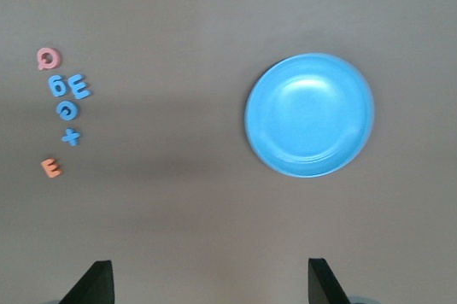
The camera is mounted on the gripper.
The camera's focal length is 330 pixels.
Prompt: In the real world, how wide is the blue plate at (309, 108)?
(1) 2.0 centimeters
(2) 20.1 centimeters
(3) 9.3 centimeters
(4) 4.3 centimeters
Response: 2

Prompt: How far is the pink Q-shaped letter at (43, 53) from the blue plate at (309, 108)?
(1) 43.1 centimeters
(2) 21.5 centimeters
Response: 1

